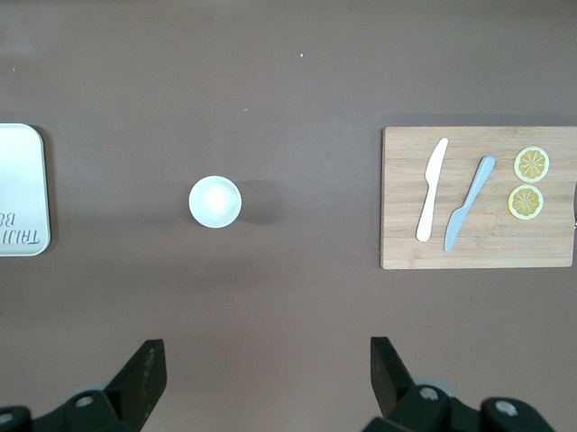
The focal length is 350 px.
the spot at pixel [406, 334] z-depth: 61.2 centimetres
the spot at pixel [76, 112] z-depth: 57.3 centimetres
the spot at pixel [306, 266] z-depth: 60.0 centimetres
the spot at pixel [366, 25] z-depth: 56.3 centimetres
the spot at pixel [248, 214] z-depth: 59.1 centimetres
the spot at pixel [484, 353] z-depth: 61.6 centimetres
